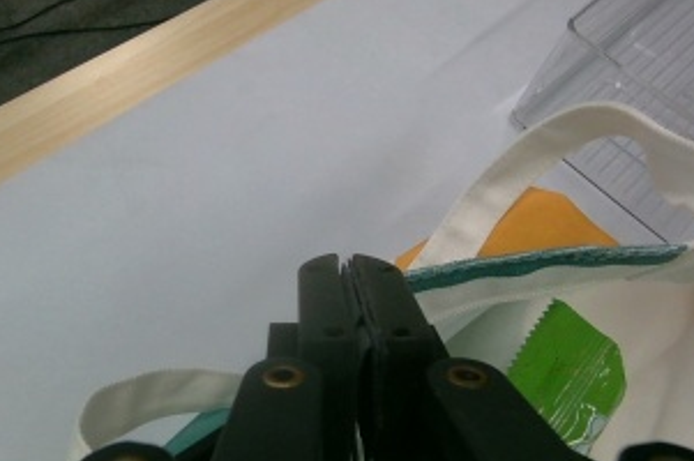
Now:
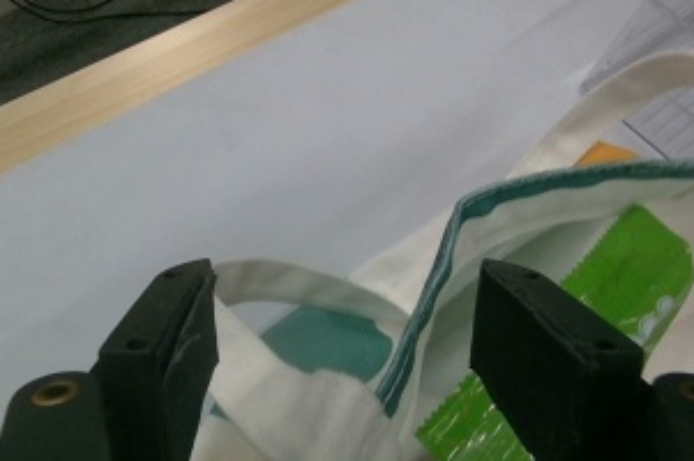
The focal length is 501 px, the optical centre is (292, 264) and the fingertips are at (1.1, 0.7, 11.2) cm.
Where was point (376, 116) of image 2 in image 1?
[294, 161]
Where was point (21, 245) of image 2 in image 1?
out of view
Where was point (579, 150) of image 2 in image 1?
[508, 201]
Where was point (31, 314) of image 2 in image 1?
out of view
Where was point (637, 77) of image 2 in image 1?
[563, 126]
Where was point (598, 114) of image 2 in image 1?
[525, 162]
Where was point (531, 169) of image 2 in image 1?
[456, 229]
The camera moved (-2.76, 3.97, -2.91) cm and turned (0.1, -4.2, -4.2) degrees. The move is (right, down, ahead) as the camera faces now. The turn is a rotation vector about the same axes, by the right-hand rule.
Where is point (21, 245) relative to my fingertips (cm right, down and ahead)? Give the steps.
Same point in image 1: out of view, so can't triangulate
Depth ≈ 29.1 cm
Right of the camera ≈ -15.9 cm
Down from the camera ≈ -1.1 cm
From the fingertips = (right, down, depth) − fingertips = (-15.9, -1.1, 29.1) − (1.1, 0.7, 11.2) = (-17.0, -1.8, 17.9) cm
Would closing now pinch that exact spot? no
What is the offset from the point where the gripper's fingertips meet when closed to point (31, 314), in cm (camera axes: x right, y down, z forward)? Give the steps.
Same point in image 1: out of view, so can't triangulate
Depth ≈ 27.5 cm
Right of the camera ≈ -14.5 cm
Down from the camera ≈ 2.8 cm
From the fingertips = (right, down, depth) − fingertips = (-14.5, 2.8, 27.5) − (1.1, 0.7, 11.2) = (-15.6, 2.1, 16.3) cm
Would closing now pinch that exact spot? no
